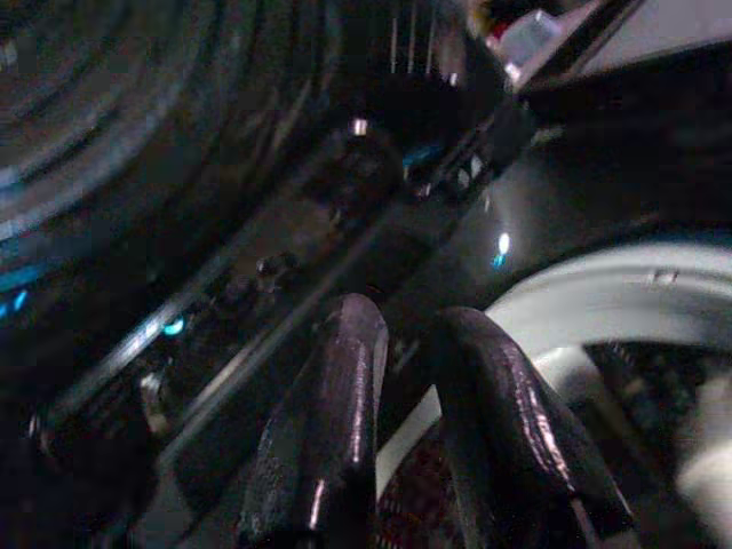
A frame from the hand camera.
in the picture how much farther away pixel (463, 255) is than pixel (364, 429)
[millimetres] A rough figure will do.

295 mm

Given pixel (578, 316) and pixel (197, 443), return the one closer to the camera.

pixel (197, 443)

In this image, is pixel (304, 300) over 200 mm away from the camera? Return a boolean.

true

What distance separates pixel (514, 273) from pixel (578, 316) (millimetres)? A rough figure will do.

86 mm

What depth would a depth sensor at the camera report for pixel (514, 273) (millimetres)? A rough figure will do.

364 mm

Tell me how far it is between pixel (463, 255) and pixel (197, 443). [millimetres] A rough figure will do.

234 mm

